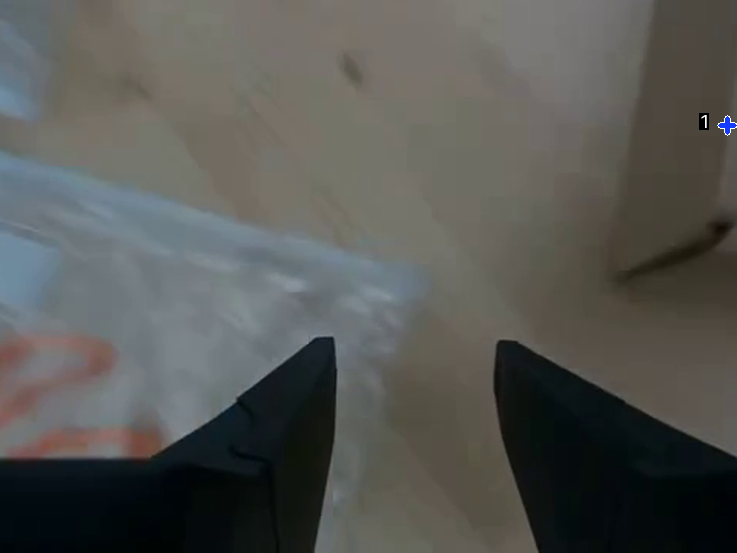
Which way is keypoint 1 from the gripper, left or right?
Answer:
right
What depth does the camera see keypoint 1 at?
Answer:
8.4 centimetres
